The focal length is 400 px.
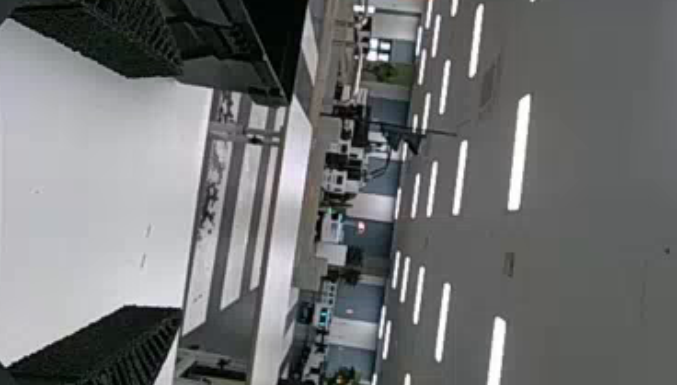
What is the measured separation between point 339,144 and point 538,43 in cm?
555.0

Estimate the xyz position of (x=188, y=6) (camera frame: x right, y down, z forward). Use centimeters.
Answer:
(-11.5, -14.3, 30.2)

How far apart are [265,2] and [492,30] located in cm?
657.1

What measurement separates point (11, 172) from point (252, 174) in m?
3.489

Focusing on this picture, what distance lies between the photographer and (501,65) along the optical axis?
557.3 cm

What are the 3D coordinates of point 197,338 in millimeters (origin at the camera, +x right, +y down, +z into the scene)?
(-1015, 1049, 2850)

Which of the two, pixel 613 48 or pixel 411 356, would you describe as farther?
pixel 411 356

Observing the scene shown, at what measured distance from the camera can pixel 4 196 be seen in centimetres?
28.2

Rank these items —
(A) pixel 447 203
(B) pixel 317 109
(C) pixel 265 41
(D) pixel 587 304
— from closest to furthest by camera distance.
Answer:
(C) pixel 265 41 < (D) pixel 587 304 < (B) pixel 317 109 < (A) pixel 447 203

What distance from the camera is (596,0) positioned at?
3329mm

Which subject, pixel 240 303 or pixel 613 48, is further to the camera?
pixel 240 303

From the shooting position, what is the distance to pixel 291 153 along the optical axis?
1409mm

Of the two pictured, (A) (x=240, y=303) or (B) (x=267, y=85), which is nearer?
(B) (x=267, y=85)

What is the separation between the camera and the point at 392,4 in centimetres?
1121.3

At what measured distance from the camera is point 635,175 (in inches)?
99.60

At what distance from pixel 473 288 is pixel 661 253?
10.831ft

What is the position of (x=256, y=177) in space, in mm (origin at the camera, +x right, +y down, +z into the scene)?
(-791, -143, 3845)

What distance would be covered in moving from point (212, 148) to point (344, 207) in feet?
26.429

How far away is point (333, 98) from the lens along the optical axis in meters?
7.894

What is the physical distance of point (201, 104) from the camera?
590 millimetres

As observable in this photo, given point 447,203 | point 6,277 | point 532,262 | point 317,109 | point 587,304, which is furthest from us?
point 447,203

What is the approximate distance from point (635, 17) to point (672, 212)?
4.826ft

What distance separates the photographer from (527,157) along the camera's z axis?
13.935ft
